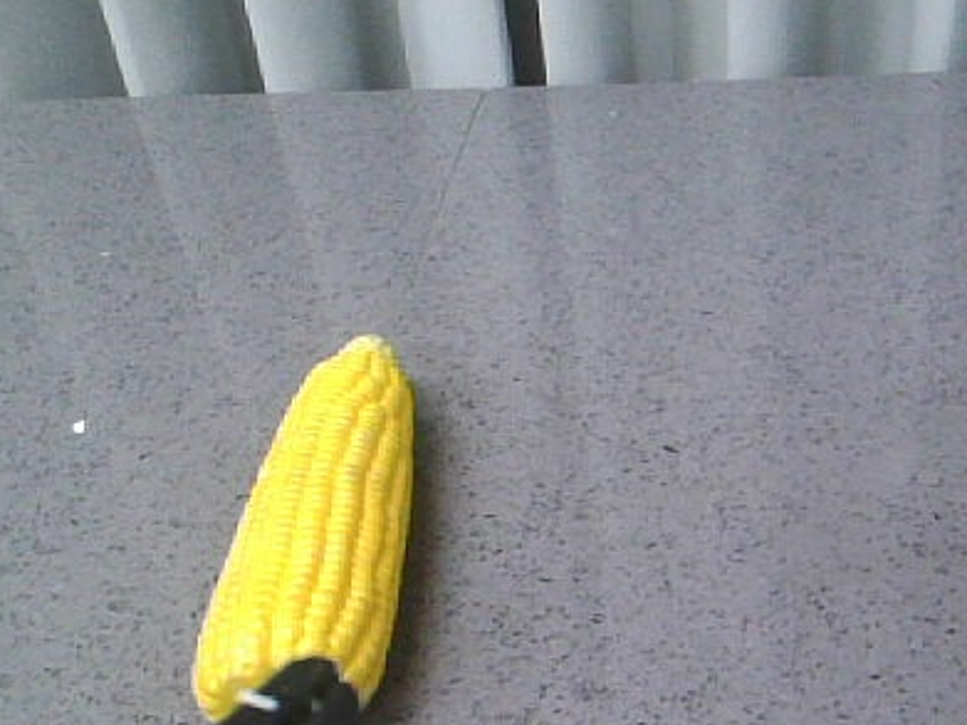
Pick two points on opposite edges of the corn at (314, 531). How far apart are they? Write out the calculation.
Actual span ~ 5.1 cm
Endpoints: (239, 514), (406, 553)
Span in pixels = sqrt((406 - 239)**2 + (553 - 514)**2) = 171 px
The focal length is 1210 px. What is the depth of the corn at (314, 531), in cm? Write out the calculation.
Depth = focal length * actual span / span in pixels = 1210 * 5.1 / 171 = 36.1 cm
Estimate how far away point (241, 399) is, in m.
0.486
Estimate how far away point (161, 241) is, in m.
0.599
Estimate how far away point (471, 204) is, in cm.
61.8
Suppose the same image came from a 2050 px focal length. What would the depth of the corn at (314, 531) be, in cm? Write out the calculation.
Depth = focal length * actual span / span in pixels = 2050 * 5.1 / 171 = 61.1 cm
